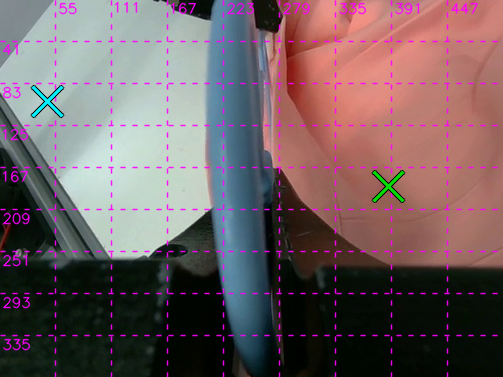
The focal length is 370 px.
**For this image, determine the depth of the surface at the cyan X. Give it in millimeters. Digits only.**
541

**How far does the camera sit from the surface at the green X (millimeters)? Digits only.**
264

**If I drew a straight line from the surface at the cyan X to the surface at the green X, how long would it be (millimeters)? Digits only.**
500

